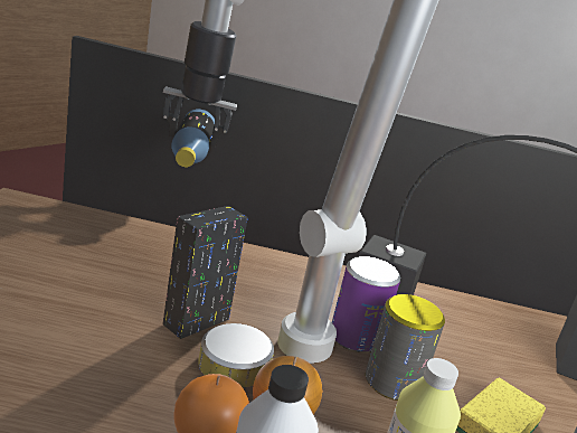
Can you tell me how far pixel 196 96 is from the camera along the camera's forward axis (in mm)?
973

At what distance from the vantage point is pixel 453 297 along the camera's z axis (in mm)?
978

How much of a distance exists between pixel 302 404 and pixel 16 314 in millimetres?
427

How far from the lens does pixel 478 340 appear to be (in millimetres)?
866

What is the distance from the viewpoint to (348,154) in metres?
0.641

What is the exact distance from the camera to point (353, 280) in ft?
2.471

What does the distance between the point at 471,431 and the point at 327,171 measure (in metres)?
0.647

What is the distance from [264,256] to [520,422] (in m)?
0.477

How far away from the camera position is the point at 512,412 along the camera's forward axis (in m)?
0.679

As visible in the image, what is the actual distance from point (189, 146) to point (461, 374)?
0.551 m

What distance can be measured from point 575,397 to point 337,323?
1.124 ft

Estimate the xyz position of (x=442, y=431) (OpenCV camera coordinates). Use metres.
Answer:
(0.140, 0.196, 0.530)

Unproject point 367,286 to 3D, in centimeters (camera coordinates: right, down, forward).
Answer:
(10.0, 9.0, 74.4)

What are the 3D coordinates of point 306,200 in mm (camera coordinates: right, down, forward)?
(39, -33, 1229)

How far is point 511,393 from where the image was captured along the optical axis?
0.712m

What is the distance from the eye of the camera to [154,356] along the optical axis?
0.710 meters

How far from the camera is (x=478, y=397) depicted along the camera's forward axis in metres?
0.693
